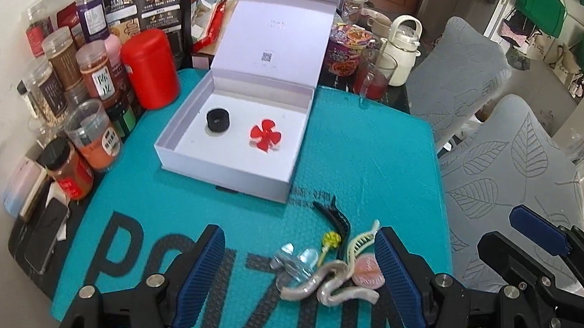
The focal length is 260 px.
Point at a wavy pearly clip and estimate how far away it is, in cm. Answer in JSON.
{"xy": [328, 285], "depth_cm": 28.9}
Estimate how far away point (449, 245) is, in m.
0.364
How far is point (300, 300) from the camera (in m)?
0.303
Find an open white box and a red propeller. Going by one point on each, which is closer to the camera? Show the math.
Open white box: pixel (223, 167), depth ≈ 35.2 cm
Red propeller: pixel (265, 135), depth ≈ 43.6 cm
Depths: 35.2 < 43.6
Answer: open white box
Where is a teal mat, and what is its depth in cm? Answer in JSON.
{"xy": [361, 146], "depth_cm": 47.9}
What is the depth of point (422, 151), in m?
0.485
